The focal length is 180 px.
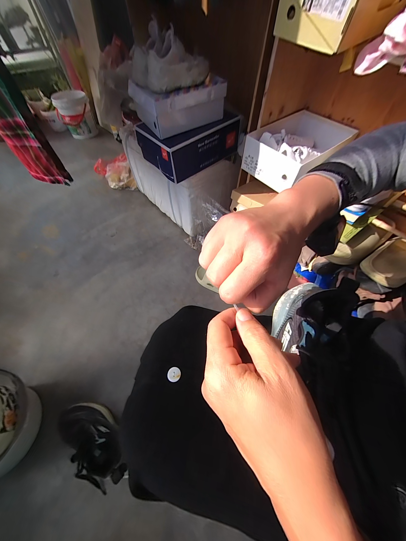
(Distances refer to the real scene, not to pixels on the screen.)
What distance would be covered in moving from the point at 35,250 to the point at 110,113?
2.424 ft

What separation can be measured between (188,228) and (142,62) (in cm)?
55.6

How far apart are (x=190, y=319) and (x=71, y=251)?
2.908 ft

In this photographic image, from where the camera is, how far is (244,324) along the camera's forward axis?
0.155m

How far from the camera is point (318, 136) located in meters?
0.646

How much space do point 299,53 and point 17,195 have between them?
5.024ft

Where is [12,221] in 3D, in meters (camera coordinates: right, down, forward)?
(-1.148, -0.295, 1.096)

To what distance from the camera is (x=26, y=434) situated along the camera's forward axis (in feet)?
1.657

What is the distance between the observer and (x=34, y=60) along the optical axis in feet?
4.763

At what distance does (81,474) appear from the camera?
46.0 cm

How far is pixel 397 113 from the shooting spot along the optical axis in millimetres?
476

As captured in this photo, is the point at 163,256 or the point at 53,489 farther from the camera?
the point at 163,256

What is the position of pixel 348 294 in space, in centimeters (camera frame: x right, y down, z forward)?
(20.2, 3.3, 25.3)

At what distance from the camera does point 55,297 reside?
0.760 m

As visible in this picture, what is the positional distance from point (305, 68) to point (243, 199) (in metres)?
0.362

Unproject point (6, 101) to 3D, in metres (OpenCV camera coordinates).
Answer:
(-0.434, -0.373, 0.402)

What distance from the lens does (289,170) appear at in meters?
0.504

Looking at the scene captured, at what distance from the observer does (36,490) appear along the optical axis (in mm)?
511

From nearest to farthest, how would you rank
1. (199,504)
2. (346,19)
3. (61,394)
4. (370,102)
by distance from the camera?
1. (199,504)
2. (346,19)
3. (370,102)
4. (61,394)

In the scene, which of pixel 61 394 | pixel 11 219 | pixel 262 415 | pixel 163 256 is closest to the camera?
pixel 262 415

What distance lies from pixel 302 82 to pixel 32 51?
218.1 centimetres

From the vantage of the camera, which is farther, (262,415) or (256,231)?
(256,231)

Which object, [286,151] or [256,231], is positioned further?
[286,151]
